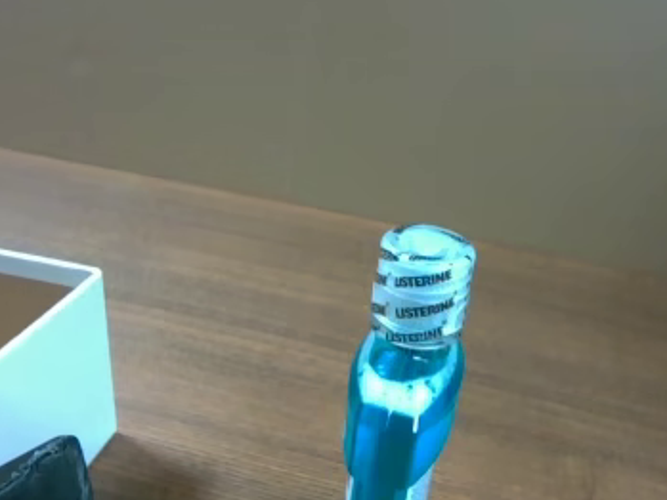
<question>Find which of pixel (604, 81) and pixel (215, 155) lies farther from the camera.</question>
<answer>pixel (215, 155)</answer>
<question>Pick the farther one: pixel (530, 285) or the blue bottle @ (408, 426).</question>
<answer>pixel (530, 285)</answer>
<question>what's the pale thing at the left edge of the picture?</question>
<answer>it looks like part of a white open box.</answer>
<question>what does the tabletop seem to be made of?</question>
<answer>it looks like brown wood or a wood-grain laminate.</answer>
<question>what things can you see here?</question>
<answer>mouthwash bottle, white box, wooden surface, plain wall, black gripper tip</answer>
